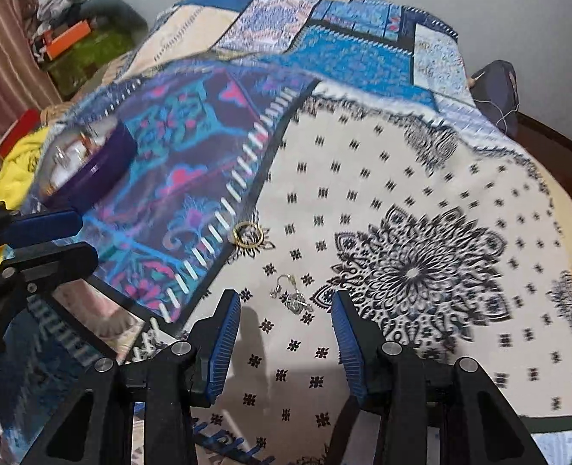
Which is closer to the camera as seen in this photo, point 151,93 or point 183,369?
point 183,369

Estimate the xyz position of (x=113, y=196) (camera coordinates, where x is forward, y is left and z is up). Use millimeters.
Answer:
(173, 133, 28)

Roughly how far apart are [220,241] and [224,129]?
83mm

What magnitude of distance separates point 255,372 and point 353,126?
0.544 ft

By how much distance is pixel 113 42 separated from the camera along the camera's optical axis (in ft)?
3.31

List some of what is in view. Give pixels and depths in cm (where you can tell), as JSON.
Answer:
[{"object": "patchwork bedspread", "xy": [420, 155], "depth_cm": 16.5}, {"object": "silver earring", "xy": [293, 297], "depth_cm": 13.9}, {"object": "gold ring", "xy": [248, 233]}]

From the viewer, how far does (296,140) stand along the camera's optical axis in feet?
0.57

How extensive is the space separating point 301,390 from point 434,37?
2.123ft

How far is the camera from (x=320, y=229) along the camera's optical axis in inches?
6.23

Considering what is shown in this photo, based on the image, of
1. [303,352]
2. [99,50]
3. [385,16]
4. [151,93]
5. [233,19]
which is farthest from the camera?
[99,50]

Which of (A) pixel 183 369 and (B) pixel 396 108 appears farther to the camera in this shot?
(B) pixel 396 108

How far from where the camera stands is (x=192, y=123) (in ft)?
0.61

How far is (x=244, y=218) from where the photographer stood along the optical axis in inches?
6.48

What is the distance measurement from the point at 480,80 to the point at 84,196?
1433mm

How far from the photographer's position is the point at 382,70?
352 millimetres

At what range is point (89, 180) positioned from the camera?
0.16 m

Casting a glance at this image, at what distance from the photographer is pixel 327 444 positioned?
0.08m

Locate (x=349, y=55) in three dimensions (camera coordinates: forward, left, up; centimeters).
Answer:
(38.1, -11.3, 30.9)
